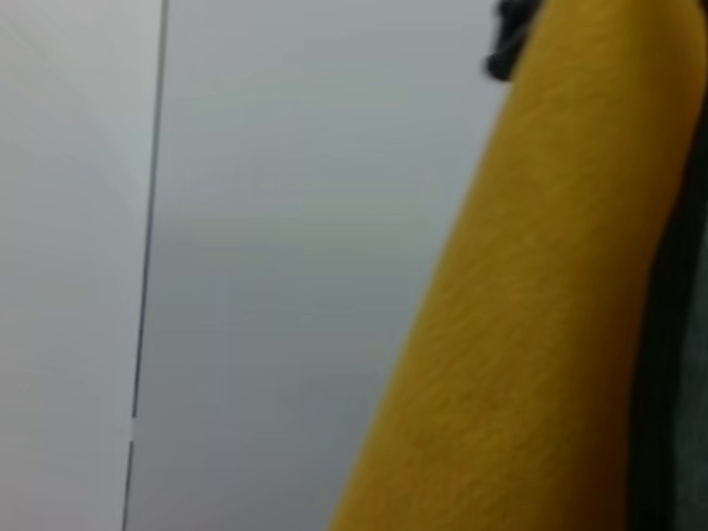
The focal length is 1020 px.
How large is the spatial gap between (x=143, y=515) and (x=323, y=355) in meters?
0.203

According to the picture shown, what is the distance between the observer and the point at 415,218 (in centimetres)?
84.8

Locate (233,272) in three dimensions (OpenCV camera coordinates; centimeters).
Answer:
(-10.2, 0.6, 86.1)

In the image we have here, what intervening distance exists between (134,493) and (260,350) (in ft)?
0.526

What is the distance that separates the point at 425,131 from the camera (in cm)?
85.1

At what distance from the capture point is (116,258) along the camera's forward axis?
2.713 feet

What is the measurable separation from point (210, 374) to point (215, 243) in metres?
0.111

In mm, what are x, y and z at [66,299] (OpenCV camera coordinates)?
(-219, 26, 764)

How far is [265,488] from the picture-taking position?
2.782 ft

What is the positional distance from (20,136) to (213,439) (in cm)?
30.2

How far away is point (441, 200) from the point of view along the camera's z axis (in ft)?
2.775

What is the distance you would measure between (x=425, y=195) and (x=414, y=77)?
0.099 metres

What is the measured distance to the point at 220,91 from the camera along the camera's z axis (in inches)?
34.29

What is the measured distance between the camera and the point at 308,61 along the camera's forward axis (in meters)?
0.866

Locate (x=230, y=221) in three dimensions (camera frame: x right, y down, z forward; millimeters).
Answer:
(-106, -37, 864)

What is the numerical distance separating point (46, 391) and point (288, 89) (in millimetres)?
322

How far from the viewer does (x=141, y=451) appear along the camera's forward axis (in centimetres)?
85.7

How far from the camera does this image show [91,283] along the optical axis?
793mm
